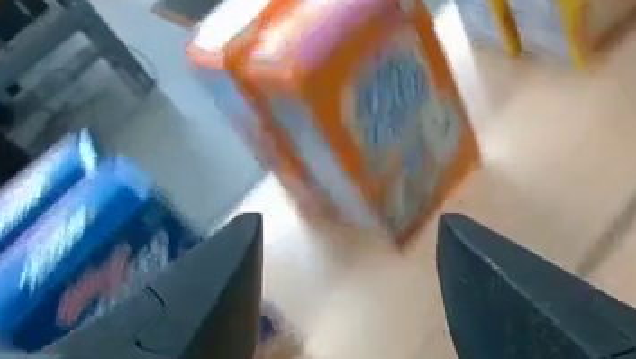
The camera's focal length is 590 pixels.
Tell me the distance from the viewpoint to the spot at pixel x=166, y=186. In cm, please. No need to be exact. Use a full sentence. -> Along the camera's viewing axis, the spot at pixel x=166, y=186 is 234 centimeters out.
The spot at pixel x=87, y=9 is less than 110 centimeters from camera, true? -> No.
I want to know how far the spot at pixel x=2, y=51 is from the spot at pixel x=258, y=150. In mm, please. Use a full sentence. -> The distance separating the spot at pixel x=2, y=51 and the spot at pixel x=258, y=150 is roughly 2733 millimeters.
